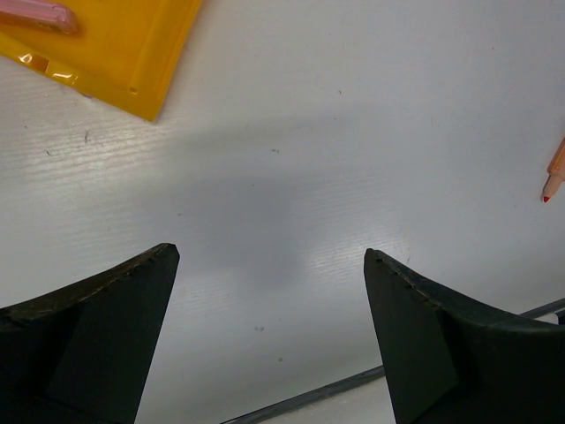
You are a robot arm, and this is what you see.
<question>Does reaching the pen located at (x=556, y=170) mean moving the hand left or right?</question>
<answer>right</answer>
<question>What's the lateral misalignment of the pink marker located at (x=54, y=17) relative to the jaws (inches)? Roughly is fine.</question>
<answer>5 in left</answer>
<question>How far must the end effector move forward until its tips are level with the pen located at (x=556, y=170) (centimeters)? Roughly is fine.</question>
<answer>roughly 21 cm</answer>
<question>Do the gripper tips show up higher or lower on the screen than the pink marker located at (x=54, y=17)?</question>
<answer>lower</answer>
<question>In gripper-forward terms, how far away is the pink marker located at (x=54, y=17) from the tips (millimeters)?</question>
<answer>roughly 148 mm</answer>
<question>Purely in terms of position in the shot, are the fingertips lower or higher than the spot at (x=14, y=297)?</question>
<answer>higher</answer>
